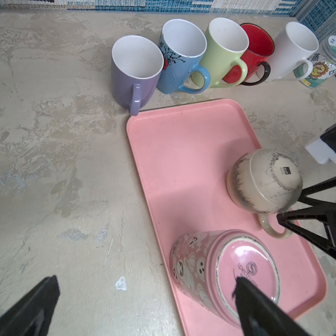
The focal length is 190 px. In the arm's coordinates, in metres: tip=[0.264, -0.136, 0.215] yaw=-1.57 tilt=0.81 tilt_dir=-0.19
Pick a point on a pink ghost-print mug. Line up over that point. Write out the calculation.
Pink ghost-print mug: pixel (222, 271)
Spot straight below the gripper: (118, 244)
Offset right in the image ≈ 0.097 m
Offset up in the image ≈ -0.019 m
Image right, in the arm's axes = (cos(yaw), sin(yaw)) = (cos(-1.57), sin(-1.57)) = (0.001, -1.000)
Image up, in the arm's axes = (-sin(yaw), cos(yaw)) = (1.000, 0.001)
Move = offset right × image right + offset up × image up = 0.097 × (0.001, -1.000) + (-0.019) × (1.000, 0.001) = (-0.019, -0.097) m
Target = tip + move = (0.264, -0.136) + (-0.019, -0.097) = (0.245, -0.233) m
Distance to move = √((-0.019)² + (-0.097)²) = 0.099 m
Lined up already (within 0.02 m)? 0.099 ≥ 0.02, so no
